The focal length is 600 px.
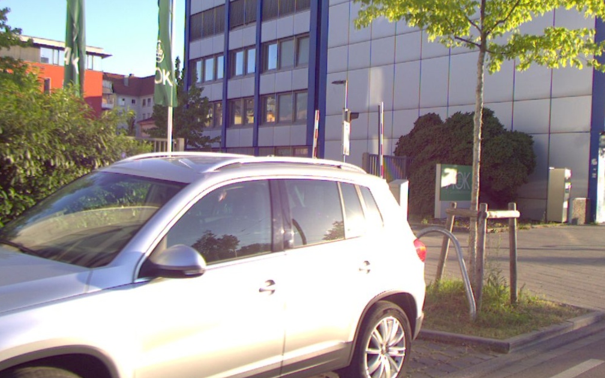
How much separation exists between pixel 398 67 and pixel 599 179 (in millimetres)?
9779

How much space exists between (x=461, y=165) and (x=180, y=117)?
18.1 meters

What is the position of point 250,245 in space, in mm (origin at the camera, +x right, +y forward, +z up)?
(-356, 3967, -364)

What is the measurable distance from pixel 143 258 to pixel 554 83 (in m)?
21.1

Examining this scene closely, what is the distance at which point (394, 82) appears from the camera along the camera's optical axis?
27570mm

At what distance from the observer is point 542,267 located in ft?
33.7

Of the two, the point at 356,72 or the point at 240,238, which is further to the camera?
the point at 356,72

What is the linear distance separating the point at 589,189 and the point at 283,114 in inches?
798

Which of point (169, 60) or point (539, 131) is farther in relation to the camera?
point (539, 131)

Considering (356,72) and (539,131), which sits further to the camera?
(356,72)

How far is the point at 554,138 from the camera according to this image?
2245 centimetres

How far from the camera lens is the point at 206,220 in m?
4.35

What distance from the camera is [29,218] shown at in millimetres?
3835

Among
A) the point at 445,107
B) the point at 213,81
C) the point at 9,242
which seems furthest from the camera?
the point at 213,81

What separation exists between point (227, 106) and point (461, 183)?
25077 mm

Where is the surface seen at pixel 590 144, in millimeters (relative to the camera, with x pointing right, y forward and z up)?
(9907, 21553, 1480)

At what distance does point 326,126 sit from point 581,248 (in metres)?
18.5

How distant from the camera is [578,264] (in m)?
11.0

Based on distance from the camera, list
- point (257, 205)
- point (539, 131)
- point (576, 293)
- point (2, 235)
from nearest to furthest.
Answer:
point (2, 235), point (257, 205), point (576, 293), point (539, 131)

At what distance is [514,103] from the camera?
23504 millimetres

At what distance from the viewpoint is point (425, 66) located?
2638 cm

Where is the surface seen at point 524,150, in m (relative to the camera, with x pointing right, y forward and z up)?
(7.55, 21.15, 1.28)

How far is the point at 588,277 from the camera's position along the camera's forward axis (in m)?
9.67
